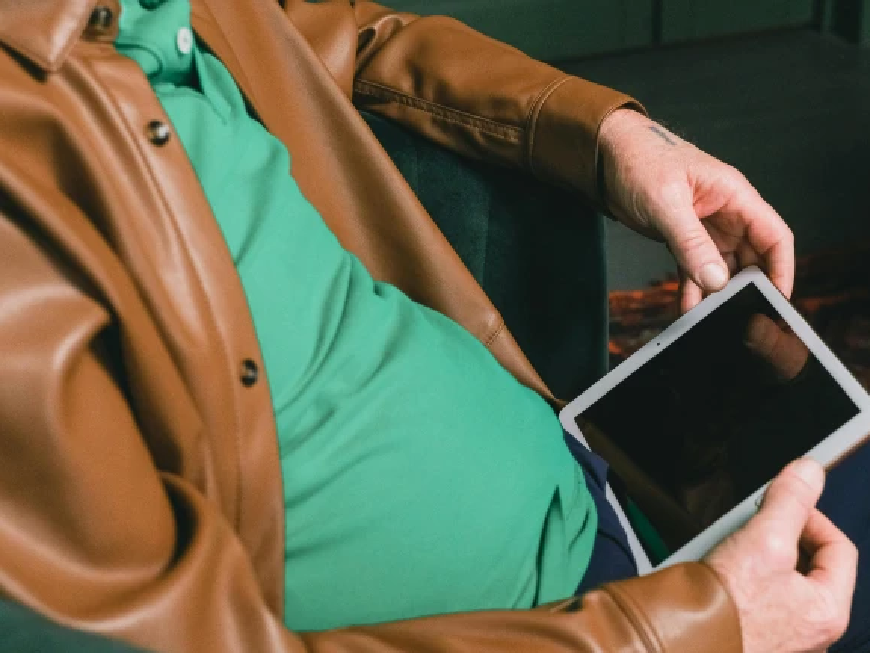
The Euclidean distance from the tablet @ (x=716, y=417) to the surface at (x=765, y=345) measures 0.07 meters.
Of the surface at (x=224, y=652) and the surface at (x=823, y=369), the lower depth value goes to the surface at (x=224, y=652).
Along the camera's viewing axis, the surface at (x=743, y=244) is 1.42 meters out.
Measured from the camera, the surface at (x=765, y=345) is 1.30 meters away.
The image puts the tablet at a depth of 1.28 meters.
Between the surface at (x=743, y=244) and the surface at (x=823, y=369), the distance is 0.20 meters.
